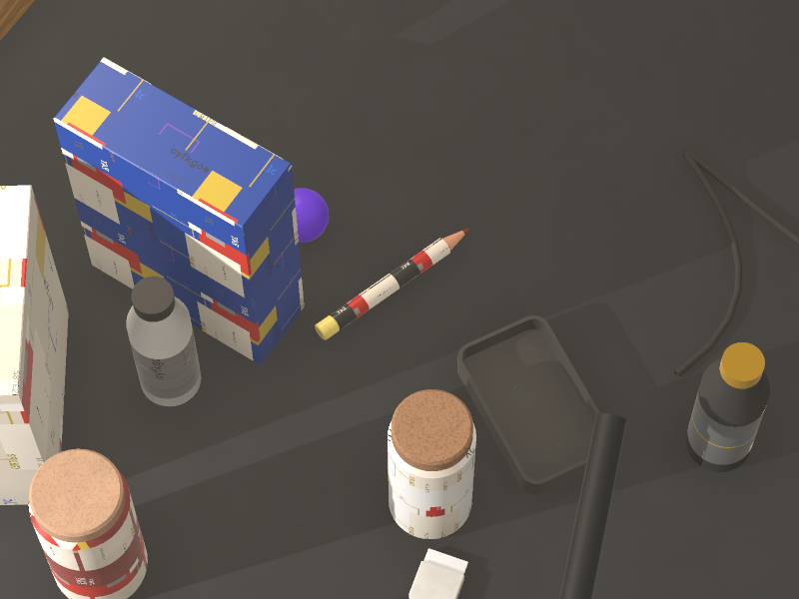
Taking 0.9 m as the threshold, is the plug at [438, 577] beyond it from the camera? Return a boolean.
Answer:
true
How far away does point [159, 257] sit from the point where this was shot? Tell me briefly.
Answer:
1.74 m or so.
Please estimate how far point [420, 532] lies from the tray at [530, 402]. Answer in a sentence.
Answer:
My estimate is 0.14 m.
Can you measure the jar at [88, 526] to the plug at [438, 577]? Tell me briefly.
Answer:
About 0.28 m apart.
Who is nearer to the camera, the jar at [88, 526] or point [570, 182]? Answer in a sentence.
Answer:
The jar at [88, 526] is closer to the camera.
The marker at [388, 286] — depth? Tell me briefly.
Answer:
Close to 1.81 m.
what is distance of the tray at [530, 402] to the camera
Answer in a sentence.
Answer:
The tray at [530, 402] sits about 1.78 m away.
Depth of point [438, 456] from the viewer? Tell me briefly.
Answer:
About 1.61 m from the camera.
